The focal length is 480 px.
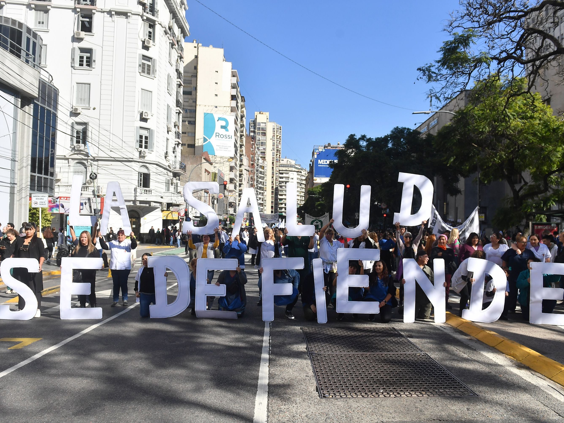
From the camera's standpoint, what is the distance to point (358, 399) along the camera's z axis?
5.17 metres

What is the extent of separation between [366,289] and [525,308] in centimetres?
335

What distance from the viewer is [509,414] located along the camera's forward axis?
4.84 metres

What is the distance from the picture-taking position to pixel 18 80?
24028mm

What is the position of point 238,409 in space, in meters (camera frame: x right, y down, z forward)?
(-0.44, 1.98, 4.81)

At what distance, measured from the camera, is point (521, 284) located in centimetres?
991

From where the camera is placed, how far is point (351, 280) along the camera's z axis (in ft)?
29.9

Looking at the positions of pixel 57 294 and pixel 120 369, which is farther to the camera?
pixel 57 294

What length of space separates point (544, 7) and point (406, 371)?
511 inches

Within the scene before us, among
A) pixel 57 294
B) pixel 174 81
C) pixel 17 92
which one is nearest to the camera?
pixel 57 294

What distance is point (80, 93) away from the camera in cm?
4244

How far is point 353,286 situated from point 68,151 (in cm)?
3929

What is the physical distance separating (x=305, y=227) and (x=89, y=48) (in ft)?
130

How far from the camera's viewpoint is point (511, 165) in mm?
24629

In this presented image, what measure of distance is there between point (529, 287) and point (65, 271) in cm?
923

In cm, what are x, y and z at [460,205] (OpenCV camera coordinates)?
(1848, -62, 5004)

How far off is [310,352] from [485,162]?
2099cm

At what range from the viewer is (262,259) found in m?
9.39

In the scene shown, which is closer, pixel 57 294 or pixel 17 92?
pixel 57 294

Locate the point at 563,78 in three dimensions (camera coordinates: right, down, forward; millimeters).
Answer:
(8102, -3835, 13920)

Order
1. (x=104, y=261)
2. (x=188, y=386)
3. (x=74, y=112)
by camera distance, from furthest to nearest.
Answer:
(x=74, y=112) > (x=104, y=261) > (x=188, y=386)

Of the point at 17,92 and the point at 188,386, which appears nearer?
the point at 188,386

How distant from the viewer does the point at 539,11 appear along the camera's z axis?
13.0m
